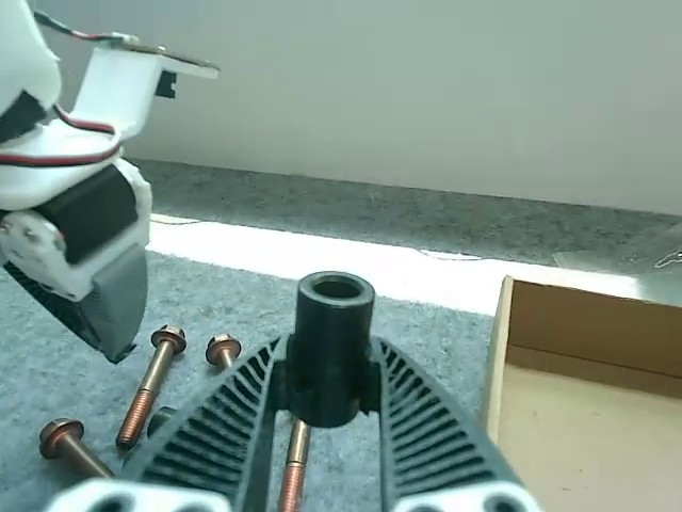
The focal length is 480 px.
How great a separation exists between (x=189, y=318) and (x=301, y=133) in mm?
237

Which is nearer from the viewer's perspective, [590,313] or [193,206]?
[590,313]

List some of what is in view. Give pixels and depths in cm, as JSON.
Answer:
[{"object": "held sleeve", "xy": [333, 320], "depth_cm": 10.9}, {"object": "lone bolt", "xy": [290, 469], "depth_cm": 22.2}]

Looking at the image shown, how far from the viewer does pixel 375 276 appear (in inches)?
14.06

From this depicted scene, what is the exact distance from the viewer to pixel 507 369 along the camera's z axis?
10.91 inches

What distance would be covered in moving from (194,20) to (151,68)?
307 millimetres

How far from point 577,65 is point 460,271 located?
7.52 inches

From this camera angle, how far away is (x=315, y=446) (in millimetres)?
240

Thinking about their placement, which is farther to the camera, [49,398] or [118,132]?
[49,398]

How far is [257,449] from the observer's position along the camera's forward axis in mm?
89

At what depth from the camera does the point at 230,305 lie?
0.332m

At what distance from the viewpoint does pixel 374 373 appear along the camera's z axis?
0.380 feet

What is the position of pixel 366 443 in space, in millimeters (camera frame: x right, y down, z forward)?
(6, 93, 241)

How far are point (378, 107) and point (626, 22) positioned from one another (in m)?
0.203

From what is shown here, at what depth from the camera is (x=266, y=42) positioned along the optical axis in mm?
441

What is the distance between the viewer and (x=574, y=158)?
0.424 m

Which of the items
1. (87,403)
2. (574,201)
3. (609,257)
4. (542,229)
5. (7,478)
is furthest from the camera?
(574,201)

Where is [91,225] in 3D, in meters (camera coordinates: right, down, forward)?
(-0.091, -0.011, 0.167)
